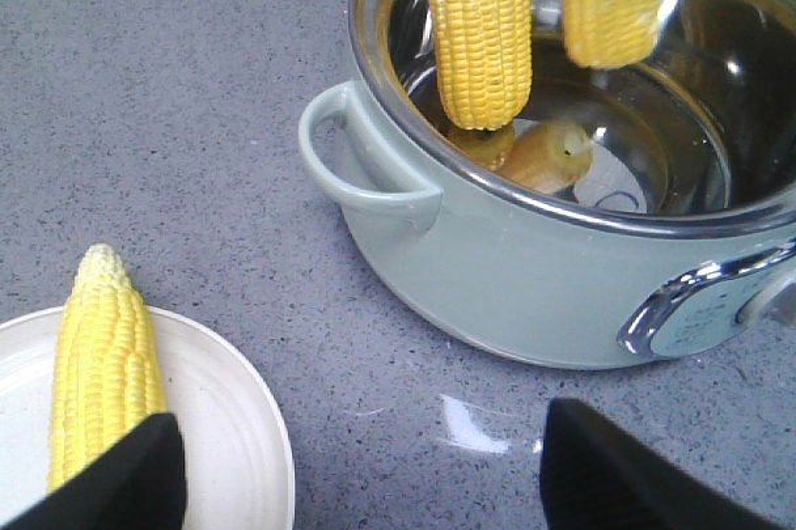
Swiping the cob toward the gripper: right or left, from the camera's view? left
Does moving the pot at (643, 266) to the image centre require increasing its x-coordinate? no
